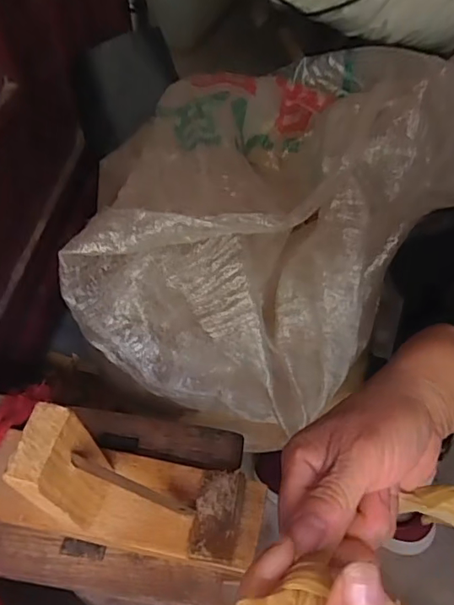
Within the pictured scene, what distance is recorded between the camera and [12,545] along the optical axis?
0.34 meters

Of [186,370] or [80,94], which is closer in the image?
[186,370]

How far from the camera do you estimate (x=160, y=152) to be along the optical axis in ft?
1.59

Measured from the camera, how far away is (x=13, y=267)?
0.80 metres

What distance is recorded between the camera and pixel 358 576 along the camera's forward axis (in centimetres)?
18.3

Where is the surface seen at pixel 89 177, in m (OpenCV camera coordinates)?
(-0.254, -0.229, 1.015)

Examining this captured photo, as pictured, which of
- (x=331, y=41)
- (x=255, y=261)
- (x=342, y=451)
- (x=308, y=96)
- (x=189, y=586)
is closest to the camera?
(x=342, y=451)

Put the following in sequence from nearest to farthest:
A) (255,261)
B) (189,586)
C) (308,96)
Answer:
(189,586), (255,261), (308,96)

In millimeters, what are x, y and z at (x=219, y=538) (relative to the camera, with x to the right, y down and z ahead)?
(-4, 148, 315)

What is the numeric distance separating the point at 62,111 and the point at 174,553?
2.582 feet

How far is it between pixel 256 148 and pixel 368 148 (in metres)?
0.14

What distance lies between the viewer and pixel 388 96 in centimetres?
49.2

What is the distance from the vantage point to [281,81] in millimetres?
599

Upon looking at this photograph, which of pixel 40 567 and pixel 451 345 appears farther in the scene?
pixel 40 567

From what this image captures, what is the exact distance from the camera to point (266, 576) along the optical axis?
199 mm

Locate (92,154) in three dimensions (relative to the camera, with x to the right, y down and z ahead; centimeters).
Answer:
(-24.3, -26.4, 99.3)

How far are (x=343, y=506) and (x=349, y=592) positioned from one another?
1.98 inches

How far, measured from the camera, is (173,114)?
0.53 meters

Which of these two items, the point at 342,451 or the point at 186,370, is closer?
the point at 342,451

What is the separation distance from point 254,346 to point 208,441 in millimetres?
92

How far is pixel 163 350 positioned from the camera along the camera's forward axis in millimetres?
466

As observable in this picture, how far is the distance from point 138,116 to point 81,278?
58.6 centimetres

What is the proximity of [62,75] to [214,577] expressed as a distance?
80.7 cm
